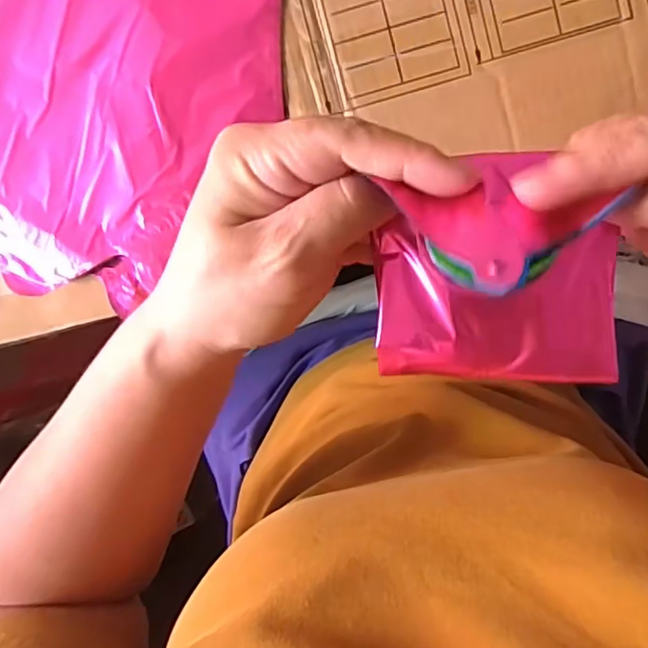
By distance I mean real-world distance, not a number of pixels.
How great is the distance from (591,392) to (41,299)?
438 mm

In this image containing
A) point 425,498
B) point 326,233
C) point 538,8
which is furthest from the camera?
point 538,8

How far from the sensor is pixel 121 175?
34.4 centimetres

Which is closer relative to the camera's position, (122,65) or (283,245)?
(283,245)

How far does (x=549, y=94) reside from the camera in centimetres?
30.4

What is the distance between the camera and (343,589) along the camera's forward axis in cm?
20.5

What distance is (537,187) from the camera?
172 mm

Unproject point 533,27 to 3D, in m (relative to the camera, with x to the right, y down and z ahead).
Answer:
(0.115, -0.161, 0.303)

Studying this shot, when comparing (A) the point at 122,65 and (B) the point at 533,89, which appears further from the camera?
(A) the point at 122,65

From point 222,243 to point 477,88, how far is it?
19.6 cm

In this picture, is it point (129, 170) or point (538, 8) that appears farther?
point (129, 170)

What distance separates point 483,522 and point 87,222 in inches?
10.79

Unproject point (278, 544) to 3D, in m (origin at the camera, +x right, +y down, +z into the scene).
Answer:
(-0.017, 0.088, 0.231)

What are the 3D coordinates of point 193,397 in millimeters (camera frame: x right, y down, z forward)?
(-53, 31, 244)

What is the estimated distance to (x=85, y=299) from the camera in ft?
1.185

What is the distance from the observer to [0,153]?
1.180 feet

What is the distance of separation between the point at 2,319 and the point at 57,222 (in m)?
0.071

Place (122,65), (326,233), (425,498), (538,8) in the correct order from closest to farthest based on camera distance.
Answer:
1. (326,233)
2. (425,498)
3. (538,8)
4. (122,65)

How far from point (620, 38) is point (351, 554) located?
0.295 metres

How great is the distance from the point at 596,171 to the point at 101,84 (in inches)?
11.28

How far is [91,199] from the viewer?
349mm

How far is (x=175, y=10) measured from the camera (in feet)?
1.088

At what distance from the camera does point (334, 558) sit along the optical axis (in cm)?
21.4
